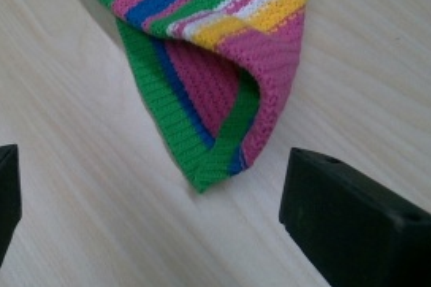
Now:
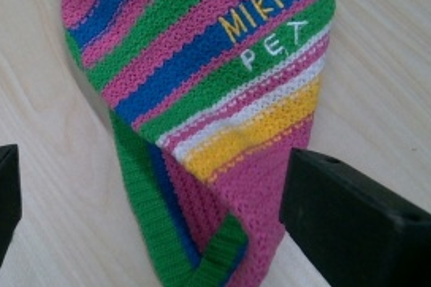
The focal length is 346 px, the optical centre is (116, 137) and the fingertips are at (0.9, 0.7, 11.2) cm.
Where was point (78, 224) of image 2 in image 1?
[97, 125]
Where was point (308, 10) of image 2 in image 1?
out of view
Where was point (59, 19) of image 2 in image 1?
out of view
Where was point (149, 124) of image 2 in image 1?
[158, 21]
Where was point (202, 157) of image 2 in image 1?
[209, 30]
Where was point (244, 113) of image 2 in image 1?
[242, 12]
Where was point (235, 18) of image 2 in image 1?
out of view
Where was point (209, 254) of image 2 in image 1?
[223, 132]
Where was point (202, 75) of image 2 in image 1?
out of view
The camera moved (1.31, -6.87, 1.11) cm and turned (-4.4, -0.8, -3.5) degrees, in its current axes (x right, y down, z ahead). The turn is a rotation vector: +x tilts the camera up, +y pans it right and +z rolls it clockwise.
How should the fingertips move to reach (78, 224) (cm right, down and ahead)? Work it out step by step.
In image 1: (97, 125)
Lens distortion: small
Without the rotation = (97, 125) rotated by (4.4, 0.8, 3.5) degrees = (103, 97)
Parallax in y = 97 - 224 = -127 px
Pixels from centre = 97 - 137 = -40 px
Depth = (focal length * move down - pixels from centre * move ahead) / parallax = (346 * (-6.87) - (-40) * 1.11) / (-127) = (-2377.02 - (-44.4)) / (-127) = -2332.62 / (-127) = 18.4 cm
Right of the camera = (x - centre x) * depth / focal length = (78 - 116) * 18.4 / 346 = -2.0 cm
Down from the camera = (y - centre y) * depth / focal length = (224 - 137) * 18.4 / 346 = 4.6 cm
From the fingertips = (right, down, depth) - fingertips = (-2.0, 4.6, 18.4) - (0.9, 0.7, 11.2) = (-2.9, 3.9, 7.2) cm
Would the fingertips close on that exact spot? no
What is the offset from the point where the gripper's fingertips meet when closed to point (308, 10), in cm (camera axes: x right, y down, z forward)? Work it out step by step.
In image 1: out of view, so can't triangulate
Depth by eye ~ 17.2 cm
Right of the camera = (x - centre x) * depth / focal length = (308 - 116) * 17.2 / 346 = 9.5 cm
Down from the camera = (y - centre y) * depth / focal length = (10 - 137) * 17.2 / 346 = -6.3 cm
From the fingertips = (right, down, depth) - fingertips = (9.5, -6.3, 17.2) - (0.9, 0.7, 11.2) = (8.6, -7.0, 6.0) cm
Would the fingertips close on that exact spot? no
